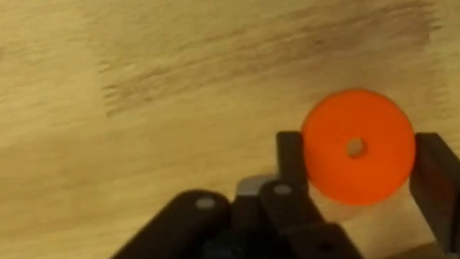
Question: To pick up the orange disk at <359, 176>, how wide is it across?
Answer: The orange disk at <359, 176>: about 34 mm.

Question: Looking at this photo, what's the depth of the orange disk at <359, 176>?
Answer: The camera is 156 mm from the orange disk at <359, 176>.

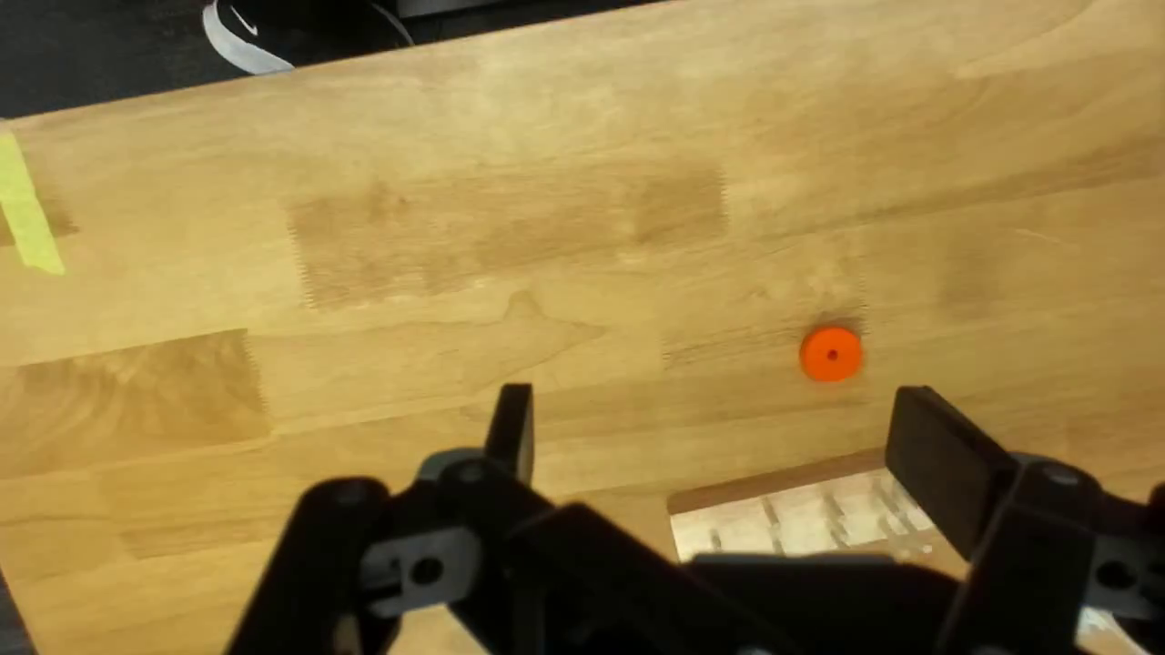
Question: Looking at this photo, what's the depth of the orange disk at <820, 362>?
Answer: The camera is 434 mm from the orange disk at <820, 362>.

